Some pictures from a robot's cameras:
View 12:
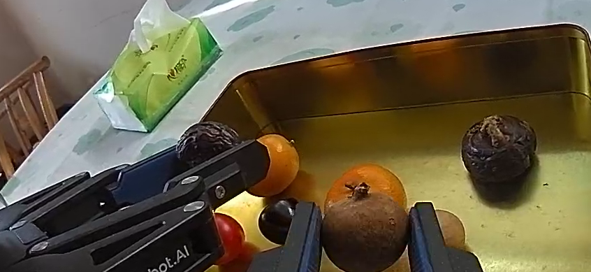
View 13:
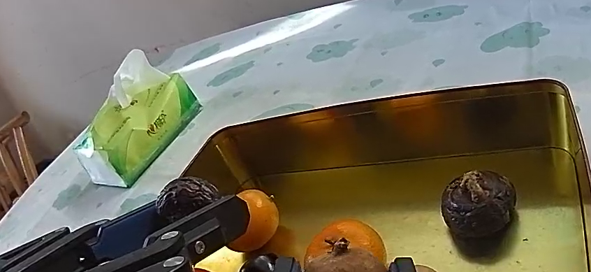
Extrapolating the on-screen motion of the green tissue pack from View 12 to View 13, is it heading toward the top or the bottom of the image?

the bottom

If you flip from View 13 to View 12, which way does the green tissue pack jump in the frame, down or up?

up

